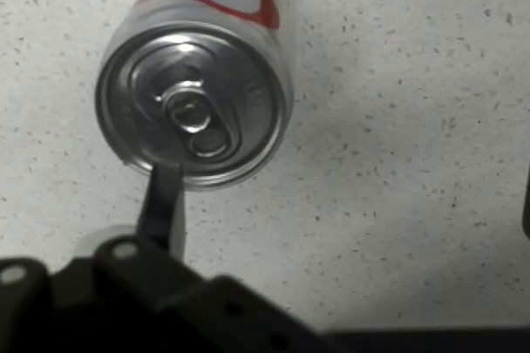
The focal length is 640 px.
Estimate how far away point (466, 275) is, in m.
0.337
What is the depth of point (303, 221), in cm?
32.8
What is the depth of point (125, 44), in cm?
16.7
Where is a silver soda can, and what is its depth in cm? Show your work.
Pixel: (193, 92)
Edges: (123, 21), (292, 85)
Size in the image = √((292 - 123)² + (85 - 21)²) = 181 px
Real size ≈ 4.9 cm
Depth = focal length × real size / size in the image = 640 × 4.9 / 181 = 17.3 cm
